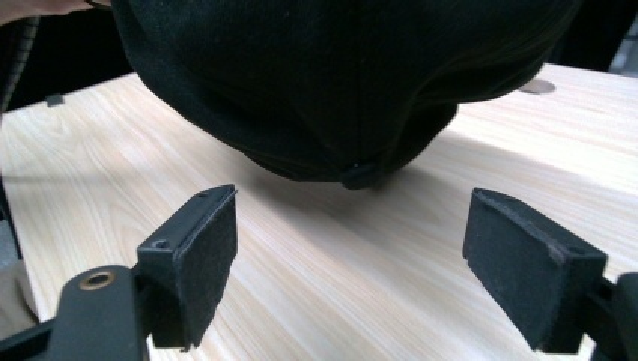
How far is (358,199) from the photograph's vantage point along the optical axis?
0.891 feet

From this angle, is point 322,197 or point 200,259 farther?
point 322,197

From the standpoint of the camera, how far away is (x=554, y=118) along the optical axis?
1.116ft

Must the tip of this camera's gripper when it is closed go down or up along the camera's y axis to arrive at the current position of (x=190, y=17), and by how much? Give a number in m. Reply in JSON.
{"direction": "up", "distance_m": 0.065}

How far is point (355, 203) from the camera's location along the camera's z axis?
0.879 ft

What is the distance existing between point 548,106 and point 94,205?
477 mm

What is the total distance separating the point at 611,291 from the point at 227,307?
0.191 m

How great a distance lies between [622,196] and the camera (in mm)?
246

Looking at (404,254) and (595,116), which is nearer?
(404,254)

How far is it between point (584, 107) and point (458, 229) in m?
0.249

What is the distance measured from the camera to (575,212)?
0.238 metres

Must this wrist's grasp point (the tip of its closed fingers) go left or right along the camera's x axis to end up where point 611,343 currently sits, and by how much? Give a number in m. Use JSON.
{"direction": "right", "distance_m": 0.044}

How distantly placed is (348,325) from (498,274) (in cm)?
12.6

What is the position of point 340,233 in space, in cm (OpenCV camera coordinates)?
(1.7, 4.0, 24.4)

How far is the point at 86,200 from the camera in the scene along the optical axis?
0.304m

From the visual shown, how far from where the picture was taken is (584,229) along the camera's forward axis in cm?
22.6

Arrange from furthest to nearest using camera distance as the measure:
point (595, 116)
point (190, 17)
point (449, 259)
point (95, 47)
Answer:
point (95, 47), point (595, 116), point (449, 259), point (190, 17)

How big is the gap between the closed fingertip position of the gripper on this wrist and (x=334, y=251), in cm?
12.7

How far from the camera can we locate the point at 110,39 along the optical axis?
1.041 metres

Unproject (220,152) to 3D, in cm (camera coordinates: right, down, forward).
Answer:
(-10.4, -2.9, 34.8)

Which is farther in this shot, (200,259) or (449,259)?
(449,259)

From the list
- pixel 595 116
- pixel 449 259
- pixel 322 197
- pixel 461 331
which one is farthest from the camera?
pixel 595 116

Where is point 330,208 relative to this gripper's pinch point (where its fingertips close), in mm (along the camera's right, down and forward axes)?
(1, 16, 154)

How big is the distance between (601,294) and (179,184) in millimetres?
310

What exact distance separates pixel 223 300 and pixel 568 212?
0.252 metres

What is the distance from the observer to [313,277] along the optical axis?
0.216m

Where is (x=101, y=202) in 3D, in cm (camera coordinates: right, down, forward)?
(-20.0, 2.0, 30.0)
